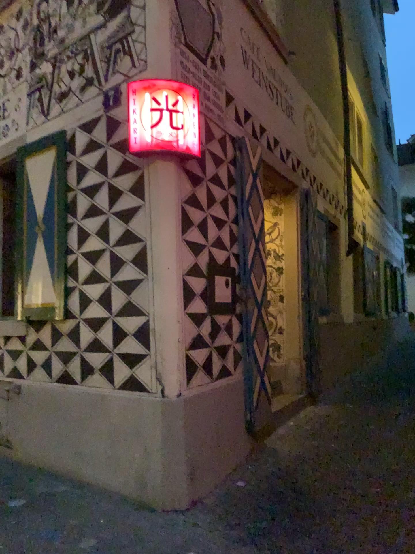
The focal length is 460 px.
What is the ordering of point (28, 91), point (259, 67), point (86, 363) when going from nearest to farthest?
point (86, 363) < point (28, 91) < point (259, 67)

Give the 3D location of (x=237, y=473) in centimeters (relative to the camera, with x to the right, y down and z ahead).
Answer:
(24, 159, 358)

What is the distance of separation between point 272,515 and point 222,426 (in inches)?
31.6

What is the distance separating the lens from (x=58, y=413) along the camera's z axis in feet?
12.6

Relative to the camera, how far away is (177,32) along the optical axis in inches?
135

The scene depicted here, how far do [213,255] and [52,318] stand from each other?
1524 mm

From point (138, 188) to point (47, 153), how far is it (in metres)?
1.20

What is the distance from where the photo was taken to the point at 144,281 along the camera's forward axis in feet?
10.6

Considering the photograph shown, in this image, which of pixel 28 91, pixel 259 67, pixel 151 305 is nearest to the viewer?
pixel 151 305

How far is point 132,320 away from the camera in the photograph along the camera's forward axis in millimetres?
3359

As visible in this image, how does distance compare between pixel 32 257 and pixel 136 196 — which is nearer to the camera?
pixel 136 196

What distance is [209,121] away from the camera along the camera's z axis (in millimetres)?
3783

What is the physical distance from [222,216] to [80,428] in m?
2.07

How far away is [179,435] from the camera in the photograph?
10.1 feet

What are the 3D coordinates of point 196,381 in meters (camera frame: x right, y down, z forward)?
(-0.07, 0.81, 3.37)

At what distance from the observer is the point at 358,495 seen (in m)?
3.15

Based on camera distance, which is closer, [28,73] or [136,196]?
[136,196]

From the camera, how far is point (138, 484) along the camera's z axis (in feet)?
10.5

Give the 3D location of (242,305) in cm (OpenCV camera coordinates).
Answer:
(32, 30, 407)

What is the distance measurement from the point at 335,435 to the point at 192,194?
2714 mm

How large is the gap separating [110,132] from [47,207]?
0.96 m

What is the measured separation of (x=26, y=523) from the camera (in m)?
2.83

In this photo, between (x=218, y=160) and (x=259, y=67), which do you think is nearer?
(x=218, y=160)
